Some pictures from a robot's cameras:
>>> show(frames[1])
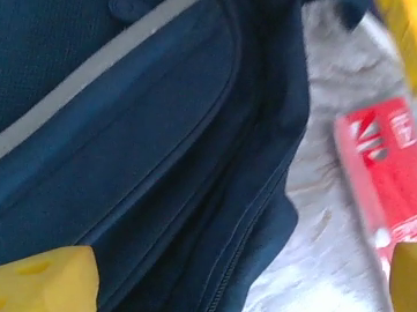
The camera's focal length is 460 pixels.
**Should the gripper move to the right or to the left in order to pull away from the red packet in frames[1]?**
Left

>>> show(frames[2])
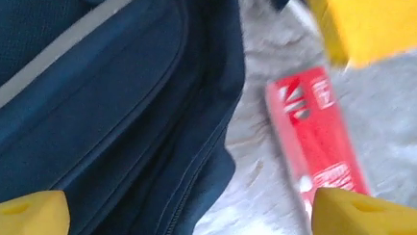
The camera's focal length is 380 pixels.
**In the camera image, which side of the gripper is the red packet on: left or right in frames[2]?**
Right

